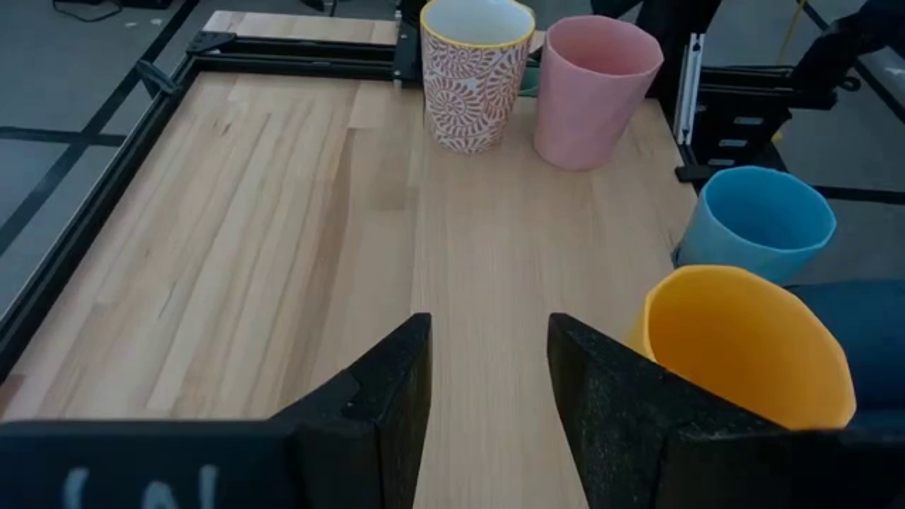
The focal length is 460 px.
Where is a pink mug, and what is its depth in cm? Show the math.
Pixel: (617, 47)
Edge pixels: (542, 68), (633, 114)
Size in pixels = sqrt((633 - 542)**2 + (114 - 68)**2) = 102 px
Real size ~ 8.0 cm
Distance from the camera = focal length * real size / size in pixels = 460 * 8.0 / 102 = 36.1 cm
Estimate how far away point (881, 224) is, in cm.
176.7
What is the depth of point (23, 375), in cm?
41.3
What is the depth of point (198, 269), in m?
0.491
